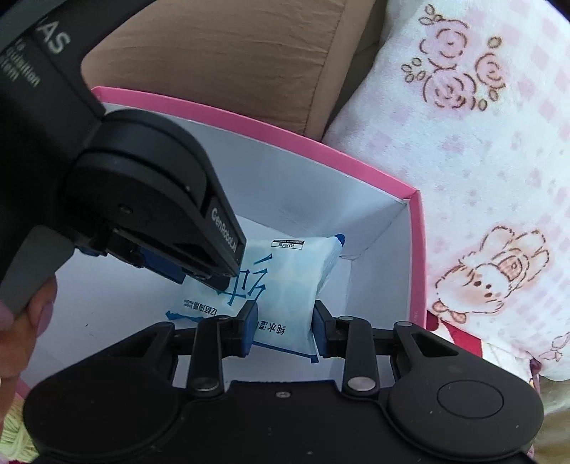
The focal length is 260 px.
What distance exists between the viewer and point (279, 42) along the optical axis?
0.462 ft

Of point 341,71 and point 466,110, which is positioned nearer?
point 466,110

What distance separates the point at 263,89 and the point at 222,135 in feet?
0.15

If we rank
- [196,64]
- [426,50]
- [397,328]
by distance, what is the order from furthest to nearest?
1. [196,64]
2. [426,50]
3. [397,328]

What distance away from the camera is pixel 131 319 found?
0.18 meters

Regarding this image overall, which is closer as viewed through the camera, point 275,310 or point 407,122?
point 275,310

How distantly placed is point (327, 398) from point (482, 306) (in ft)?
0.86

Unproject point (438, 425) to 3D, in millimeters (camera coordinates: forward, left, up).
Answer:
(38, -32, -36)

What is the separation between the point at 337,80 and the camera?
0.17m

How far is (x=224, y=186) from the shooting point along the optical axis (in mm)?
223

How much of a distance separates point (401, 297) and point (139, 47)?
26.4 centimetres

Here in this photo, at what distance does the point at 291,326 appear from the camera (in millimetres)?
131

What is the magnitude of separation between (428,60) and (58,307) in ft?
1.14

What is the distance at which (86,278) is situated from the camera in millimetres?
186

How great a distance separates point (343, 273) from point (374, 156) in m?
0.11

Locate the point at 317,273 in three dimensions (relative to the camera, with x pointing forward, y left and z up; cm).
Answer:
(13.3, -1.8, -1.3)

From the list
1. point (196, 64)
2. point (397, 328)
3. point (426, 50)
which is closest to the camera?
point (397, 328)

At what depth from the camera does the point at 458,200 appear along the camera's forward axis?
16.7 cm

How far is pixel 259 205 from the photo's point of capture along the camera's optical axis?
229mm

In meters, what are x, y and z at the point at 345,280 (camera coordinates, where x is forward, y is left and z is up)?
(0.240, -0.059, -0.030)

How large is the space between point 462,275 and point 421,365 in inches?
7.71

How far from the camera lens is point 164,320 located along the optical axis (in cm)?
18.4

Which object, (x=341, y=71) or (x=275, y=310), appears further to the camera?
(x=341, y=71)
